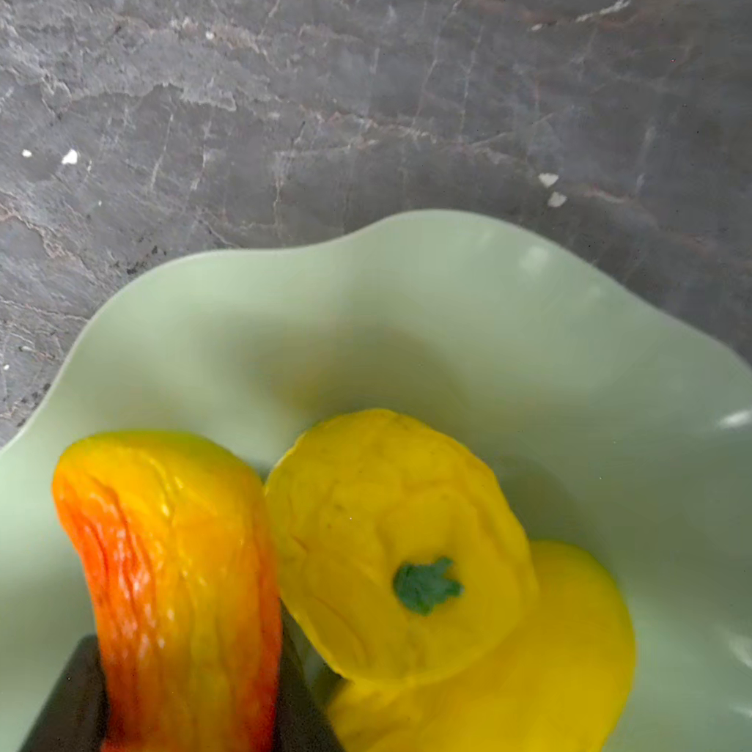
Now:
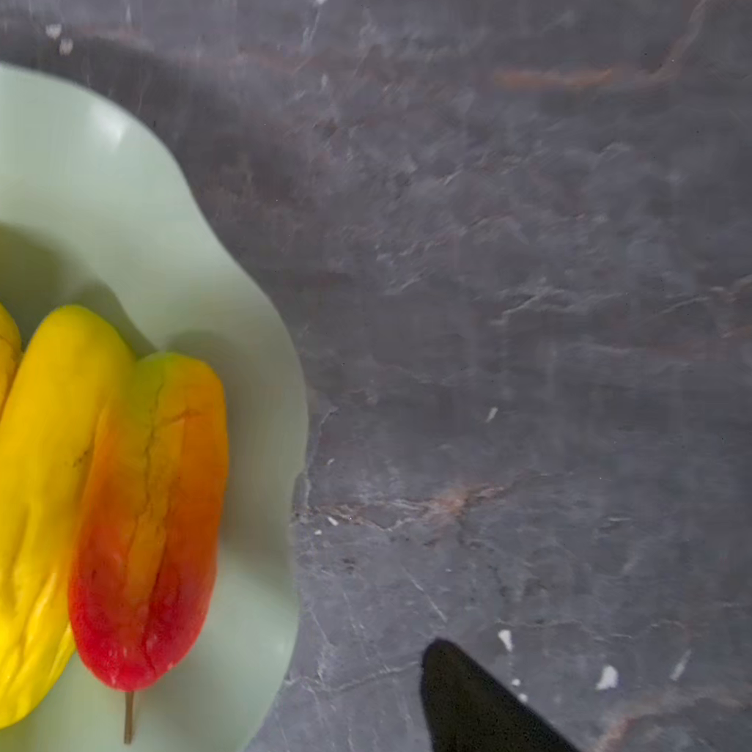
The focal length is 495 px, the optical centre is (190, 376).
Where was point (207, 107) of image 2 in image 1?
[700, 309]
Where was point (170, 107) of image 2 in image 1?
[656, 298]
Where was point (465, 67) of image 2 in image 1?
out of view
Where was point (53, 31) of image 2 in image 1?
[547, 179]
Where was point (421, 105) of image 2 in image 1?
out of view
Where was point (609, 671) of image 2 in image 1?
out of view
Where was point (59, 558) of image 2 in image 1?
out of view
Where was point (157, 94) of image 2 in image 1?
[645, 280]
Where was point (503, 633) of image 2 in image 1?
out of view
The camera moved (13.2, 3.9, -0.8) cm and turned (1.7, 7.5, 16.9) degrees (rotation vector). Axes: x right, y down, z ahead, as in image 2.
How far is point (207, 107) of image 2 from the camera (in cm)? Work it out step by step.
Same point in image 1: (700, 309)
Lens distortion: small, but non-square pixels can throw off triangulation
Estimated depth ≈ 19.9 cm
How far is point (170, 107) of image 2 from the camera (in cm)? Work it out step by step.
Same point in image 1: (656, 298)
Lens distortion: small, but non-square pixels can throw off triangulation
Estimated depth ≈ 19.8 cm
